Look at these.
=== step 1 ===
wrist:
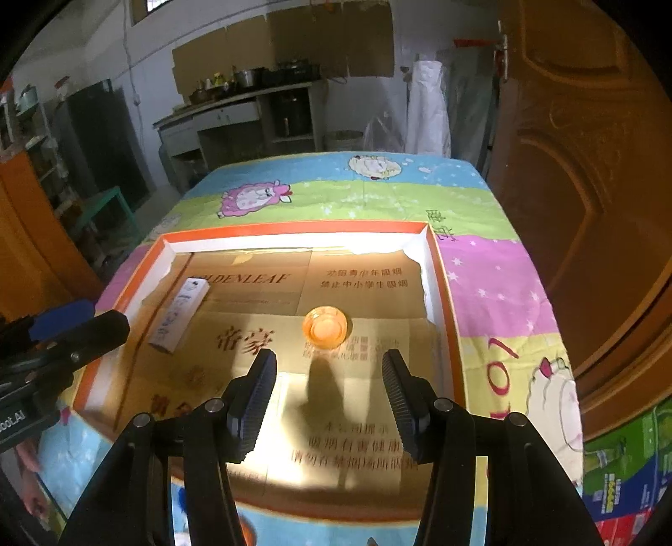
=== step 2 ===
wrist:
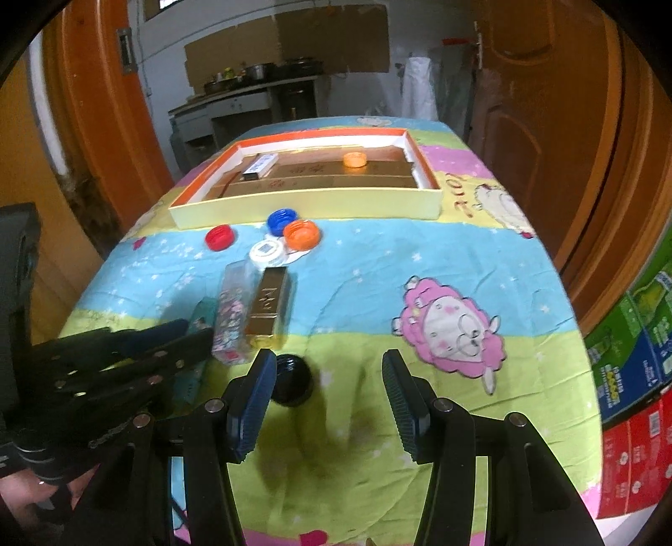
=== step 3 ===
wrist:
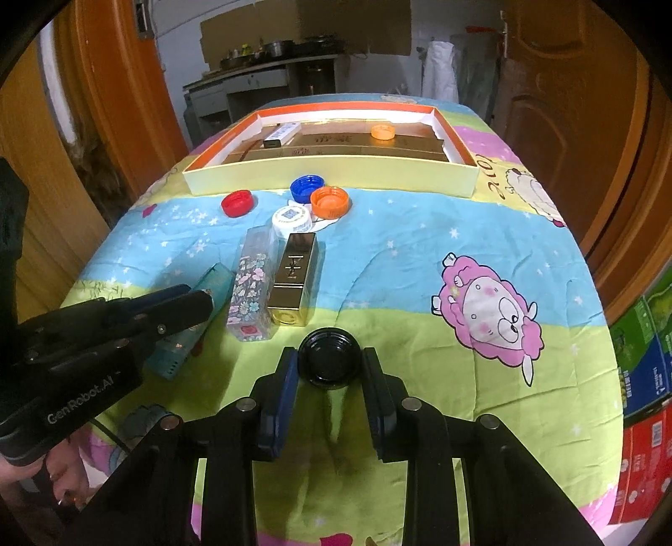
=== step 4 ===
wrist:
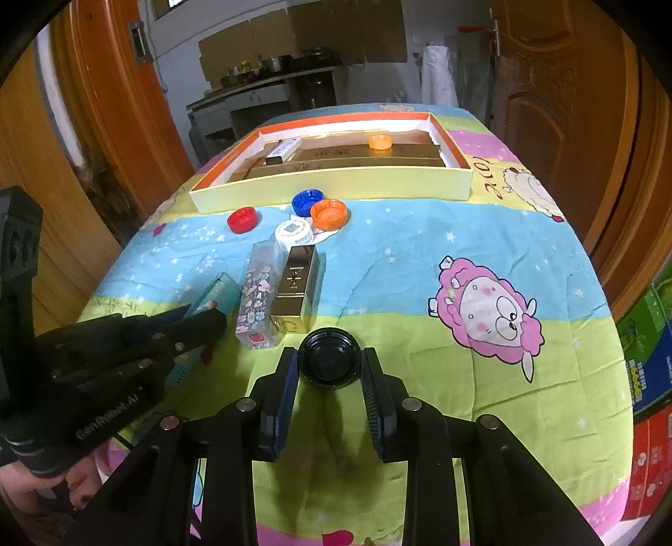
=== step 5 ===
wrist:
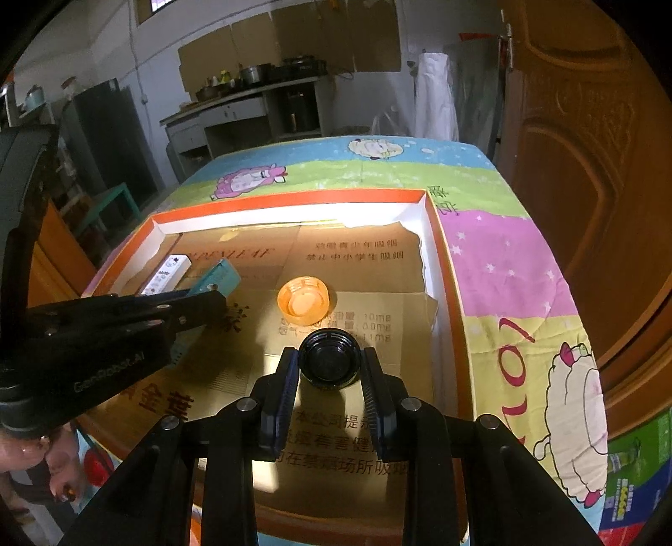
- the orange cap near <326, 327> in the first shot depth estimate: 18.0 centimetres.
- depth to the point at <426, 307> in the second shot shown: 17.2 centimetres.
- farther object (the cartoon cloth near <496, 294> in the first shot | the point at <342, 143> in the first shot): The point at <342, 143> in the first shot.
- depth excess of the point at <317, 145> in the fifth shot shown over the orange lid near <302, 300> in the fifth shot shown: 24.5 centimetres.
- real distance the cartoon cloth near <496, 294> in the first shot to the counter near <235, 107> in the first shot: 169.2 centimetres.
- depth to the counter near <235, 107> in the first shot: 123.6 centimetres.
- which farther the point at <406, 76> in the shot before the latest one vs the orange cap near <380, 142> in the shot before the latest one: The point at <406, 76> in the shot before the latest one.
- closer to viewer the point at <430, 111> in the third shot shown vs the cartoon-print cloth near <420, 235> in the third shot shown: The cartoon-print cloth near <420, 235> in the third shot shown.
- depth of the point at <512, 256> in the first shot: 23.3 centimetres.
